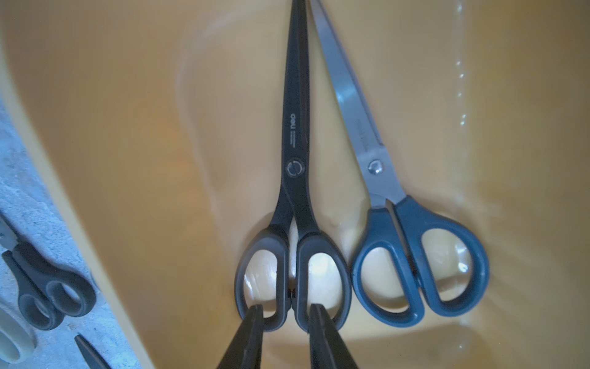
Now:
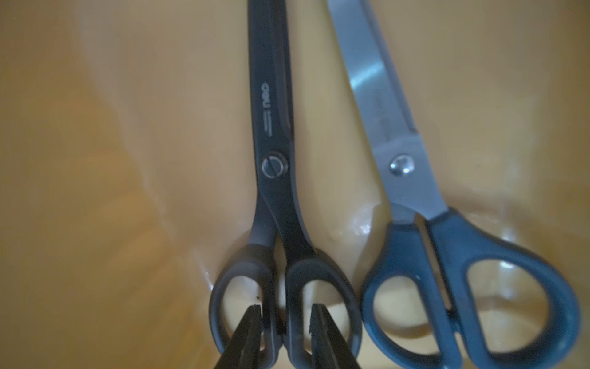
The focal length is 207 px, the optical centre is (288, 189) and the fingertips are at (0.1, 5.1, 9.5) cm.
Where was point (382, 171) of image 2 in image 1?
[363, 172]
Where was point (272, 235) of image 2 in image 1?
[289, 217]
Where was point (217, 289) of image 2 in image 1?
[244, 259]
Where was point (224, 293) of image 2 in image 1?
[248, 263]
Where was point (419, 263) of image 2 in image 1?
[390, 235]
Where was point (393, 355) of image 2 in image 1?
[375, 312]
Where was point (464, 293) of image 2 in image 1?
[421, 253]
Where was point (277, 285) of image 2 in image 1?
[289, 257]
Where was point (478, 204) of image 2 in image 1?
[434, 201]
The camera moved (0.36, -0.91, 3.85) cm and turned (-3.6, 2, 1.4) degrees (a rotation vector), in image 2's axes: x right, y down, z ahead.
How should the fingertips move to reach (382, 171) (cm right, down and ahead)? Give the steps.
Match in image 1: (363, 172)
Lens distortion: small
Corrected for the turn = (363, 172) rotated by (3.6, -2, -1.4) degrees = (355, 157)
Shift in x = 355 - 382 = -27 px
Pixels from centre = 355 - 288 = 67 px
Depth = (focal length · move right - pixels from centre · move ahead) / shift = (207 · 0.36 - 67 · 3.85) / (-27) = (74.52 - 257.95) / (-27) = -183.43 / (-27) = 6.8 cm
Right of the camera = (x - centre x) · depth / focal length = (382 - 288) · 6.8 / 207 = 3.1 cm
Down from the camera = (y - centre y) · depth / focal length = (171 - 189) · 6.8 / 207 = -0.6 cm
From the fingertips = (right, down, depth) - fingertips = (3.1, -0.6, 6.8) - (0.1, 5.1, 9.5) = (3.0, -5.7, -2.7) cm
If I closed now, would that point be between the fingertips? no
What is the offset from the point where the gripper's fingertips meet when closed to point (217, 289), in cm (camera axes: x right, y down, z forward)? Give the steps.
Match in image 1: (244, 259)
Lens distortion: small
Corrected for the turn = (244, 259) rotated by (3.6, -2, -1.4) degrees = (239, 246)
Shift in y = 246 - 289 = -43 px
Pixels from centre = 246 - 189 = 57 px
Depth = (focal length · move down - pixels from centre · move ahead) / shift = (207 · (-0.91) - 57 · 3.85) / (-43) = (-188.37 - 219.45) / (-43) = -407.82 / (-43) = 9.5 cm
Right of the camera ≈ -3.3 cm
Down from the camera ≈ 4.2 cm
From the fingertips = (right, down, depth) - fingertips = (-3.3, 4.2, 9.5) - (0.1, 5.1, 9.5) = (-3.4, -0.9, 0.0) cm
If I closed now, would that point be between the fingertips? maybe
